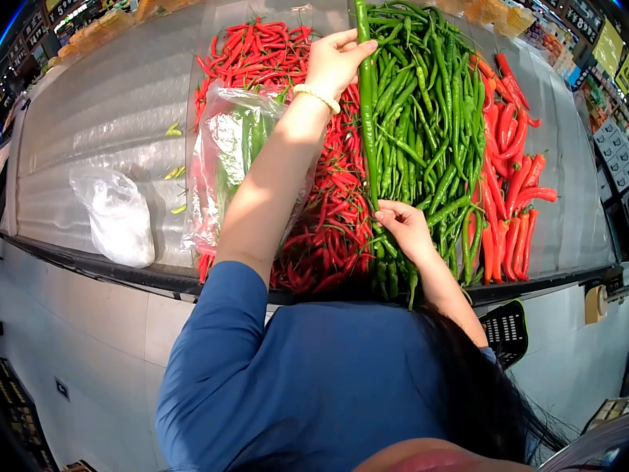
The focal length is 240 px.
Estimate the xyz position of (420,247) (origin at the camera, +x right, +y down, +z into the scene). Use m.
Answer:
(0.163, 0.018, 0.350)

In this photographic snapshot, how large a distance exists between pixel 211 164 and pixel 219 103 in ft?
0.327

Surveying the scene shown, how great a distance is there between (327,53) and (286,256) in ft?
1.127

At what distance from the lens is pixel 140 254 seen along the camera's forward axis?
0.461m

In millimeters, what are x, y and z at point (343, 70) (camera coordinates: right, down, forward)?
(32, -186, 225)

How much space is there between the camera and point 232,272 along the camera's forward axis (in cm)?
25.4

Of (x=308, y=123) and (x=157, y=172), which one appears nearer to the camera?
(x=308, y=123)

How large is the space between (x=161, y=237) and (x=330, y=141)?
1.551ft

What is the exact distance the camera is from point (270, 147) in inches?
9.94

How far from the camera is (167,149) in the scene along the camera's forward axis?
0.502 meters

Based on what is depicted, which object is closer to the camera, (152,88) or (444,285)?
(444,285)

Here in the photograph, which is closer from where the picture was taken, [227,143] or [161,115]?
[227,143]

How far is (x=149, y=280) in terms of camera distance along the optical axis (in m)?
0.558

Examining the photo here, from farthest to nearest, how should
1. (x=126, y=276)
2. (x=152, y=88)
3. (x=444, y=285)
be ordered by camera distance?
1. (x=126, y=276)
2. (x=152, y=88)
3. (x=444, y=285)

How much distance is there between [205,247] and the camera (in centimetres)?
39.3

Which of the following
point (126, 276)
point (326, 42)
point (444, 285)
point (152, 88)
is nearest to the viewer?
point (326, 42)

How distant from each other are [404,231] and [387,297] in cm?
16.0

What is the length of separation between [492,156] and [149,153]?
875 millimetres

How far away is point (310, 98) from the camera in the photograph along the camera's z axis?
23.9 cm

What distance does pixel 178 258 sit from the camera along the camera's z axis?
540mm

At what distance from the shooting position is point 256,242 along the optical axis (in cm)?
27.8

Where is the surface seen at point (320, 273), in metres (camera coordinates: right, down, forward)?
(0.011, 0.072, 0.460)

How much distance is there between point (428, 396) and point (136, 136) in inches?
31.54
